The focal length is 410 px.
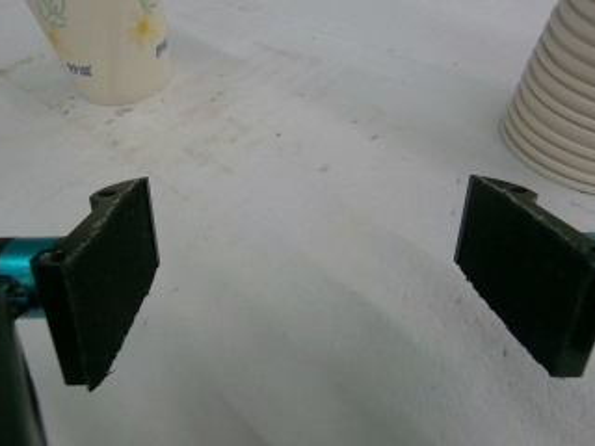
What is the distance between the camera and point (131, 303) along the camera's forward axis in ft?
0.298

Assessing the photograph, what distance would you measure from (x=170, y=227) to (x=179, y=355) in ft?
0.170

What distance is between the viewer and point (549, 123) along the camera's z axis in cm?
16.4

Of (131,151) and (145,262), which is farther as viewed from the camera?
(131,151)

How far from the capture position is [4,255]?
7.6cm

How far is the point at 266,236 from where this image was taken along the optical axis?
5.83 inches

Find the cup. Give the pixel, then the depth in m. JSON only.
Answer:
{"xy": [106, 47], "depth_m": 0.184}

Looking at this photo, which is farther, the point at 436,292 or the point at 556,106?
the point at 556,106

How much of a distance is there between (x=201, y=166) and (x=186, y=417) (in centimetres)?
10.3

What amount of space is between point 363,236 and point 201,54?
0.541 ft

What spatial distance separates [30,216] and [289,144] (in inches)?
4.40

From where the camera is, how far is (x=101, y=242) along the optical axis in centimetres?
7.9

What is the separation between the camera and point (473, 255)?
4.12 inches

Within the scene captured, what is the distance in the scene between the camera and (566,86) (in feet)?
0.506

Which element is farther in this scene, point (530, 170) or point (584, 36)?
point (530, 170)

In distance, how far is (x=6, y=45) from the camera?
0.841ft

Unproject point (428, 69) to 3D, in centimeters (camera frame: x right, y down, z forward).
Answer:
(7.2, -8.5, 22.8)

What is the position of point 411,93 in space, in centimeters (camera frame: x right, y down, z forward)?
(5.9, -6.7, 21.1)
